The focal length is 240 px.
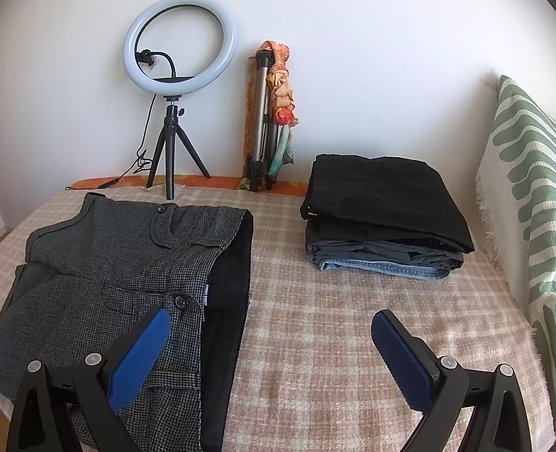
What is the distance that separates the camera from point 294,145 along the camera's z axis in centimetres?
53.2

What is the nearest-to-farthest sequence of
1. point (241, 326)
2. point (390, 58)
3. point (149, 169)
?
1. point (241, 326)
2. point (390, 58)
3. point (149, 169)

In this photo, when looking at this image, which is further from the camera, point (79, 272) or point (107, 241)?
point (107, 241)

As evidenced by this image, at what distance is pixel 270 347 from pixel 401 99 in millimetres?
541

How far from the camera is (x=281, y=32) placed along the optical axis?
1.284ft

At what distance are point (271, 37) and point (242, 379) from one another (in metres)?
0.578

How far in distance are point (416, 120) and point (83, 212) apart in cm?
75.8

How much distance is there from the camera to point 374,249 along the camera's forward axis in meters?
0.297

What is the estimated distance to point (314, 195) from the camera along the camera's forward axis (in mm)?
295

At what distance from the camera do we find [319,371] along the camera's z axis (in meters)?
0.209

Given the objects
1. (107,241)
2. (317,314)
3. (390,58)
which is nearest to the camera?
(317,314)

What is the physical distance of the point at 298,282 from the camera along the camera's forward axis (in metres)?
0.311

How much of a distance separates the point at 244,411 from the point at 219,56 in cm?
56.9

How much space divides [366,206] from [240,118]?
14.18 inches

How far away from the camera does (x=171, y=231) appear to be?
36.6 centimetres

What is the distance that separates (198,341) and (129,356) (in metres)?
0.166

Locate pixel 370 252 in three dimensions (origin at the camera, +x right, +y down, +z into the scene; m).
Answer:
(0.123, 0.034, 0.307)

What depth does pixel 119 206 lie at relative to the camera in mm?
408

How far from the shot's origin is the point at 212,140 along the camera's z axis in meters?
0.539

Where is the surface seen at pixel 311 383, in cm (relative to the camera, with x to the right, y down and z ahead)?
(3.4, 15.0, 19.7)

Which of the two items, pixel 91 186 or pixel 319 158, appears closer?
pixel 319 158

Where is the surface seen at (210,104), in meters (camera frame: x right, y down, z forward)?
(-0.150, -0.277, 0.492)

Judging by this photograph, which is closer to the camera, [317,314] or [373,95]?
[317,314]
